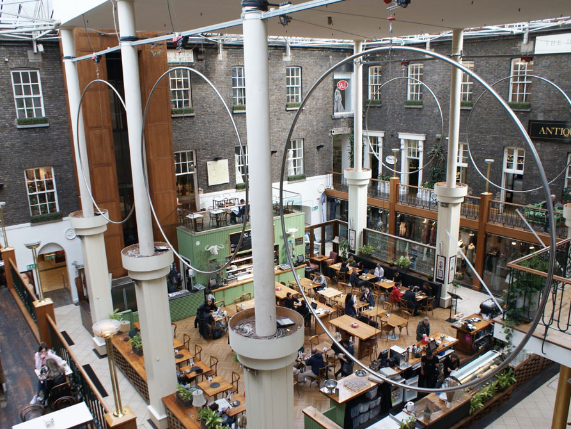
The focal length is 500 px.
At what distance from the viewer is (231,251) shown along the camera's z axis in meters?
16.3

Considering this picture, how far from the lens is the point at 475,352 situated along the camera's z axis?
475 inches

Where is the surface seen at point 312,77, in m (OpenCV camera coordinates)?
(1.17, -5.81, 21.08)

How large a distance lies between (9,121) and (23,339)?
23.5 ft

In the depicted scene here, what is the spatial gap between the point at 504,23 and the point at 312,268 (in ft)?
30.7

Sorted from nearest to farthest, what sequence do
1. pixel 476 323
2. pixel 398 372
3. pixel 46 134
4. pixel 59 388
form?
pixel 59 388, pixel 398 372, pixel 476 323, pixel 46 134

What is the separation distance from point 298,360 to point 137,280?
4.35m

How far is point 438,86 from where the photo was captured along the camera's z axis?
62.8 feet

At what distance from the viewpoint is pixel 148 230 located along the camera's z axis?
27.6 feet

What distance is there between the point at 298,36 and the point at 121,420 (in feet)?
38.2

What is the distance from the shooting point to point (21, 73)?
1443 cm

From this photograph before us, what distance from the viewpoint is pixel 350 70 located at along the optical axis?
891 inches

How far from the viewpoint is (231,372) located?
11.4 m

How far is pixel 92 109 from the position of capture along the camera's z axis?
1439cm

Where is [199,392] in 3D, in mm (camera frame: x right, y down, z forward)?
(-1581, 3262, 9071)

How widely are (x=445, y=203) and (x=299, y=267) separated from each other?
211 inches

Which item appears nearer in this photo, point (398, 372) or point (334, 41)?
point (398, 372)

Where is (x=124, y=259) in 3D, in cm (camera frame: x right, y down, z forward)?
(-277, 77, 851)

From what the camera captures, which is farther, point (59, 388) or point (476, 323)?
point (476, 323)

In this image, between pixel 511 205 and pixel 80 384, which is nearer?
pixel 80 384

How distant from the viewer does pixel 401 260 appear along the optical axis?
15724mm

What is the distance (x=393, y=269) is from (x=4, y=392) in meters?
11.2

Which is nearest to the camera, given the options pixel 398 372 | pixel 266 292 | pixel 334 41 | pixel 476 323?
pixel 266 292
